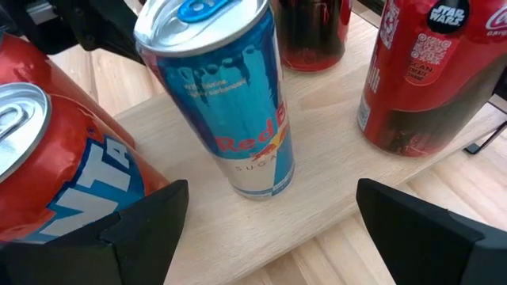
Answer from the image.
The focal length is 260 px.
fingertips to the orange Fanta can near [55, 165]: 8.4 cm
